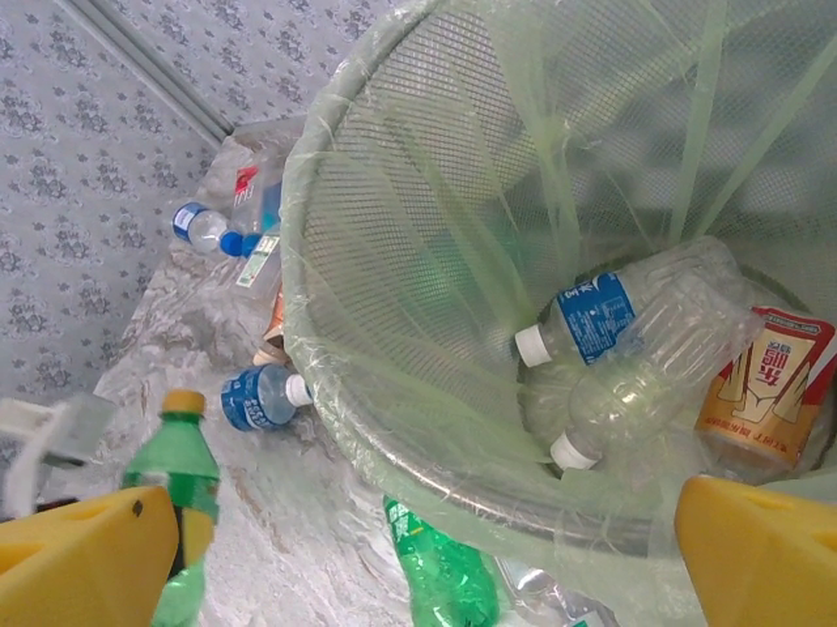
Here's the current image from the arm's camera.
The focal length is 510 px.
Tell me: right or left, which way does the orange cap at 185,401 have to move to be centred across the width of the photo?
Right.
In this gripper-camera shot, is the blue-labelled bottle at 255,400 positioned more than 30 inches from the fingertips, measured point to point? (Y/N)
N.
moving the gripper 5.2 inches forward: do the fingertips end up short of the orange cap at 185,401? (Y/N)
Y.
